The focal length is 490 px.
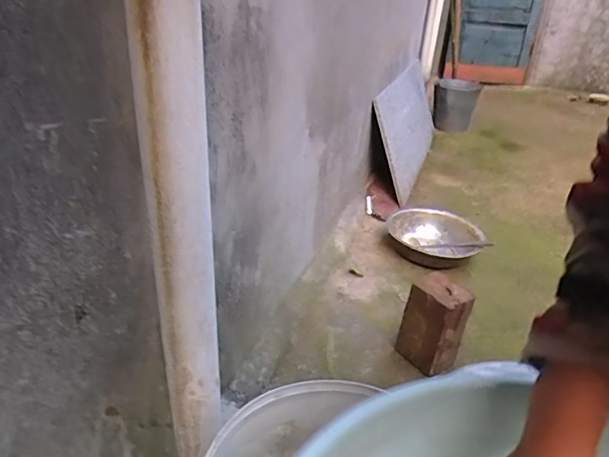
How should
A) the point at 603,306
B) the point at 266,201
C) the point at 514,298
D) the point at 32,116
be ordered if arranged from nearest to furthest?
1. the point at 603,306
2. the point at 32,116
3. the point at 266,201
4. the point at 514,298

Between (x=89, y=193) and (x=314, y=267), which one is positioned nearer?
(x=89, y=193)

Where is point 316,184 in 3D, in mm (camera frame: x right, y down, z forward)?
(35, -127, 1407)

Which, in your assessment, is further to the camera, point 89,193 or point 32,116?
point 89,193

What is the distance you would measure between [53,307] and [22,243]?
0.283ft

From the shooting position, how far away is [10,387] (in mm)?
451

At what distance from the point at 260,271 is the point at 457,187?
1.646 m

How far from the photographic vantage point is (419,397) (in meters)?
0.423

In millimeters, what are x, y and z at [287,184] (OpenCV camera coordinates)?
(-41, -102, 1150)

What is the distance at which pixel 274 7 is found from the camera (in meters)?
0.857

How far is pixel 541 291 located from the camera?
1457 millimetres

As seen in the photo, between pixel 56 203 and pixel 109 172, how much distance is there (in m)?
0.082

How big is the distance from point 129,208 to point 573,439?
48.1 centimetres

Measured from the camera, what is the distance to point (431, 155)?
109.36 inches

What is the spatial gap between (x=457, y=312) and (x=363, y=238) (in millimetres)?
700

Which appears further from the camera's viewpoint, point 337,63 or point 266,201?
point 337,63

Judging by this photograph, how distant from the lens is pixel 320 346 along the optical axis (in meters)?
1.249

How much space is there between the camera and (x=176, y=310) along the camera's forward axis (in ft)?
2.019

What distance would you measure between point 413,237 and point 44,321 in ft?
4.834

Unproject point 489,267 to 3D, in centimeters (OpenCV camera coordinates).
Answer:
(62.7, 13.0, 166.4)

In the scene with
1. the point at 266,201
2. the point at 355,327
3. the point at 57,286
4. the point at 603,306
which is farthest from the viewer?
the point at 355,327

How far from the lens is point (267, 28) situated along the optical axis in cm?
84.9

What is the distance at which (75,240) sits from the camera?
1.617ft
